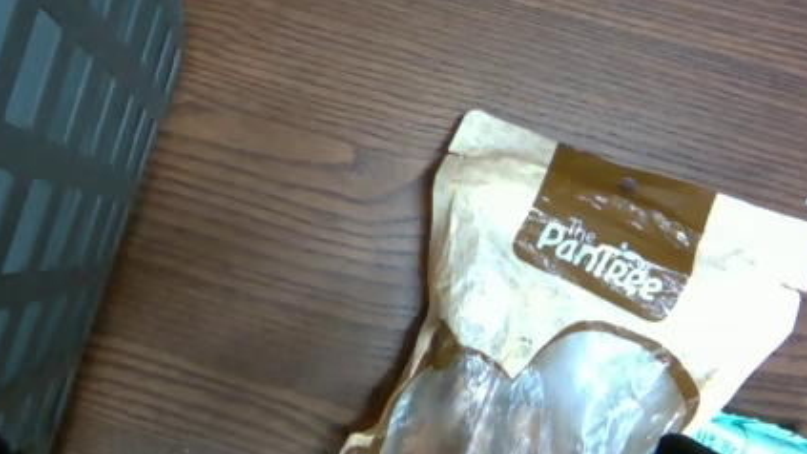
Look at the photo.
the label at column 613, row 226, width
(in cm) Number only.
7.0
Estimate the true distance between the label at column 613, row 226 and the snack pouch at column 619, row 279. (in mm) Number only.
23
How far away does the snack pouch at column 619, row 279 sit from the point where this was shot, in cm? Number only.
25.9
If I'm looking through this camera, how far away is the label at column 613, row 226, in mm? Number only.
261
